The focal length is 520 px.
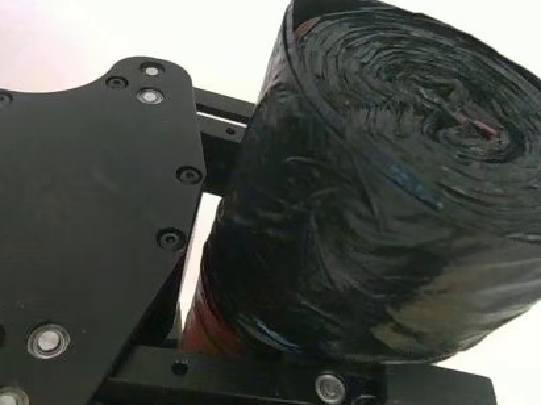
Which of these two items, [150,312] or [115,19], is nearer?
[150,312]

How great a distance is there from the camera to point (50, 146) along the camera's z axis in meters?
0.09

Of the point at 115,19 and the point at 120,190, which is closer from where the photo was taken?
the point at 120,190

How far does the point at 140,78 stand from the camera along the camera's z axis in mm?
112

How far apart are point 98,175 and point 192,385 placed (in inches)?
1.57

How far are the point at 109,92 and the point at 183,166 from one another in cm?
2.5

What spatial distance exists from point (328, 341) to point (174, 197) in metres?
0.04

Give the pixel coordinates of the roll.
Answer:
[411, 220]

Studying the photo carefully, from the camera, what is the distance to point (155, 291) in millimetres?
77

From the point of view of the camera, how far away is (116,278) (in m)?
0.08

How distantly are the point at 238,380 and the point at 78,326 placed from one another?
3.1 cm

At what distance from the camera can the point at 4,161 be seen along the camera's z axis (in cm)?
8.6

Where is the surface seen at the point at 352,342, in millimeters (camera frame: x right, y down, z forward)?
(14, 24, 92)

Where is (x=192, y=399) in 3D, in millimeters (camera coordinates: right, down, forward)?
(-13, 33, 86)

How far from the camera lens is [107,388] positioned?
0.08 meters

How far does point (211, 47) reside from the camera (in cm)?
37.4

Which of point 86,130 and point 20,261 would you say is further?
point 86,130

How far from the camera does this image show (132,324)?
7.3 centimetres
